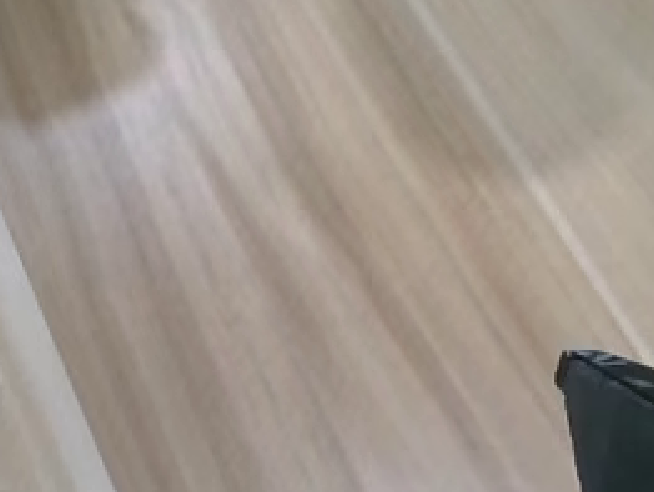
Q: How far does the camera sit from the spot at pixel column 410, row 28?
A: The distance from the camera to the spot at pixel column 410, row 28 is 30.0cm.
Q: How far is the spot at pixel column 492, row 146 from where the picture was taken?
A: In this image, the depth of the spot at pixel column 492, row 146 is roughly 28.3cm.
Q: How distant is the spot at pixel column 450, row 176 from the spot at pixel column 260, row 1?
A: Taking depth into account, the spot at pixel column 260, row 1 and the spot at pixel column 450, row 176 are 8.0cm apart.
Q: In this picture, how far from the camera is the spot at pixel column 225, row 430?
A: Relative to the camera, the spot at pixel column 225, row 430 sits at a depth of 24.3cm.
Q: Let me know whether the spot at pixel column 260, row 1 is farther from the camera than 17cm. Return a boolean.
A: True
